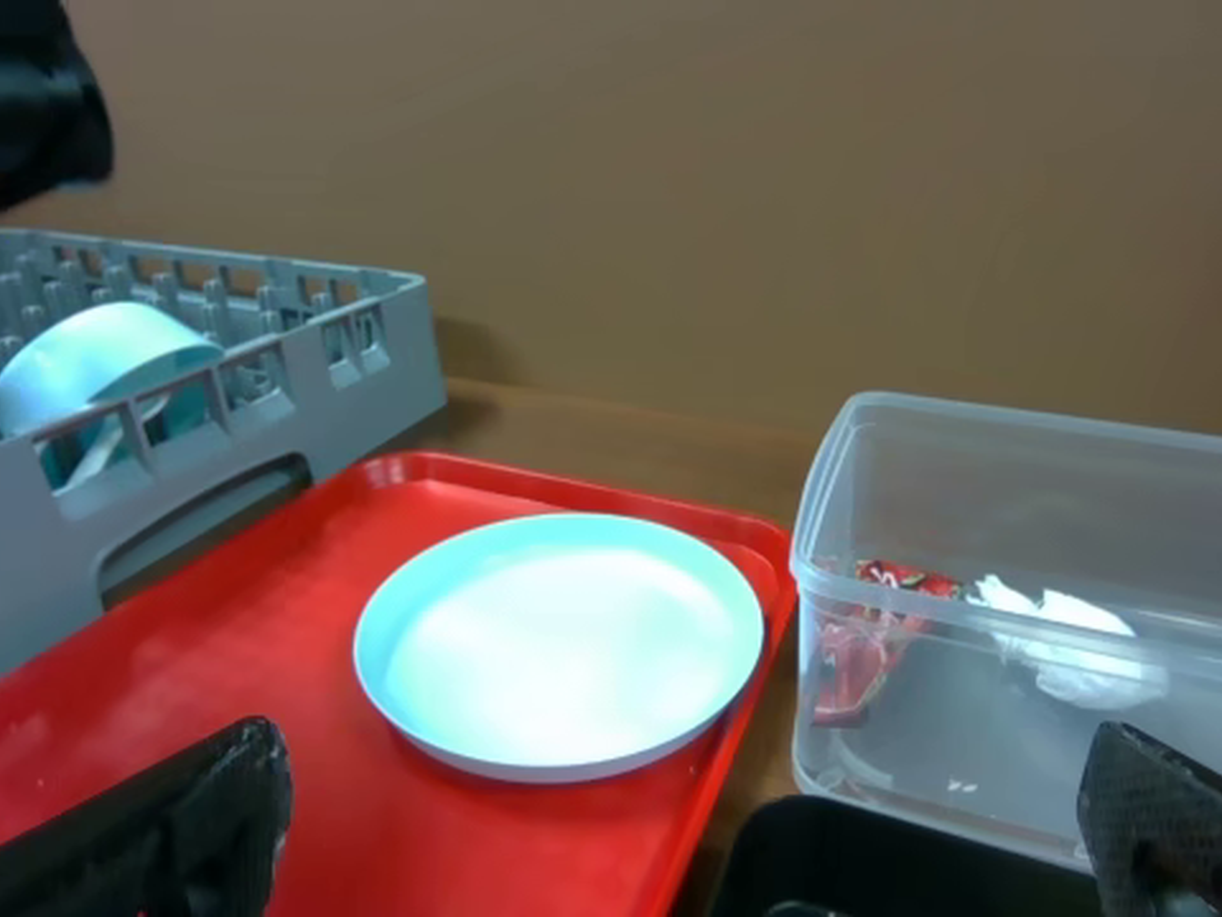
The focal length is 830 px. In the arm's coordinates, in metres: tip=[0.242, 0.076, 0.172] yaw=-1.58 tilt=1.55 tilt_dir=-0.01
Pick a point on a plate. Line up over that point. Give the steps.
Plate: pixel (558, 638)
Going straight down, the gripper lands: below the image
Error right in the image ≈ -0.057 m
Error up in the image ≈ 0.248 m
Image right, in the arm's axes = (cos(yaw), sin(yaw)) = (cos(-1.58), sin(-1.58)) = (-0.009, -1.000)
Image up, in the arm's axes = (-sin(yaw), cos(yaw)) = (1.000, -0.009)
Move = error right × image right + error up × image up = -0.057 × (-0.009, -1.000) + 0.248 × (1.000, -0.009) = (0.249, 0.055) m
Goal = tip + move = (0.242, 0.076) + (0.249, 0.055) = (0.491, 0.131) m
Length of the move = √(0.249² + 0.055²) = 0.255 m
Lined up before the move (within 0.02 m)? 0.255 ≥ 0.02, so no
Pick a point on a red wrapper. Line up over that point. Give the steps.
Red wrapper: pixel (864, 638)
Going straight down, the gripper lands: below the image
Error right in the image ≈ 0.064 m
Error up in the image ≈ 0.158 m
Image right, in the arm's axes = (cos(yaw), sin(yaw)) = (cos(-1.58), sin(-1.58)) = (-0.009, -1.000)
Image up, in the arm's axes = (-sin(yaw), cos(yaw)) = (1.000, -0.009)
Move = error right × image right + error up × image up = 0.064 × (-0.009, -1.000) + 0.158 × (1.000, -0.009) = (0.157, -0.065) m
Goal = tip + move = (0.242, 0.076) + (0.157, -0.065) = (0.399, 0.011) m
Length of the move = √(0.157² + (-0.065)²) = 0.170 m
Lined up before the move (within 0.02 m)? 0.170 ≥ 0.02, so no
